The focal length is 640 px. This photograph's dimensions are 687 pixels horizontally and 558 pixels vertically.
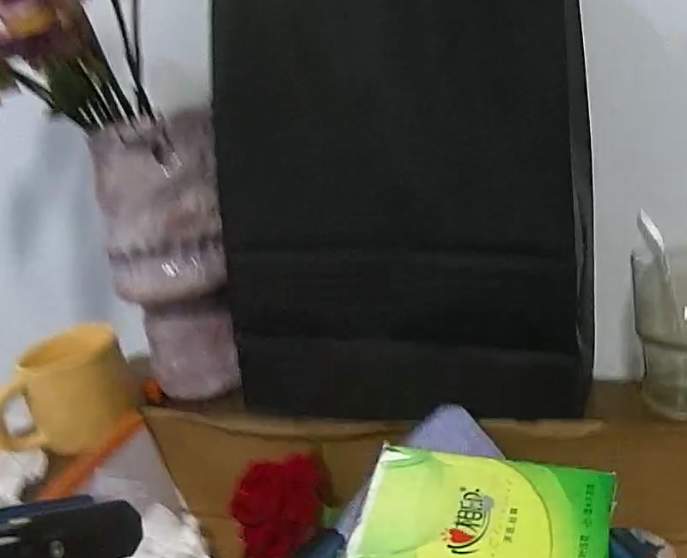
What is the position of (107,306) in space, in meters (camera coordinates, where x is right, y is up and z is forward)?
(-0.284, -0.023, 0.730)

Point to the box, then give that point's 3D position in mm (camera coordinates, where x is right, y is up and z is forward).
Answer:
(653, 460), at (142, -82, 260)

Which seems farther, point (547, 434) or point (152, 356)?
point (152, 356)

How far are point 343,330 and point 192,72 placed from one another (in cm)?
30.6

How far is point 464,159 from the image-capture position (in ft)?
1.214

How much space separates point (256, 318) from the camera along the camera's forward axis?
47.3 centimetres

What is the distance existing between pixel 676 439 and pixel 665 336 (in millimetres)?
164

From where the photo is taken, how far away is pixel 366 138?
400 mm

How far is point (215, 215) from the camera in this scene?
50.2 centimetres

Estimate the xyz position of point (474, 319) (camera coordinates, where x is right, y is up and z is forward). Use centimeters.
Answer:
(8.2, -2.5, 39.4)

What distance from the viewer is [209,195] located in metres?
0.500

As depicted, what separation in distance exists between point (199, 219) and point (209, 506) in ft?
0.742

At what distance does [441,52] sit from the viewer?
0.361 m

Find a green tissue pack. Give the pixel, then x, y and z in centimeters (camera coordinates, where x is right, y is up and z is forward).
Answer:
(482, 546), at (2.8, -5.5, 12.1)

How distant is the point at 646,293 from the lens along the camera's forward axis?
41.7 centimetres

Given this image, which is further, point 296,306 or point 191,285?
point 191,285

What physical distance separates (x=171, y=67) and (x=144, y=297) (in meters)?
0.232

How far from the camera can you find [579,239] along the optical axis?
0.348m

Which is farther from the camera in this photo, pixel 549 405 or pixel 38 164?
pixel 38 164
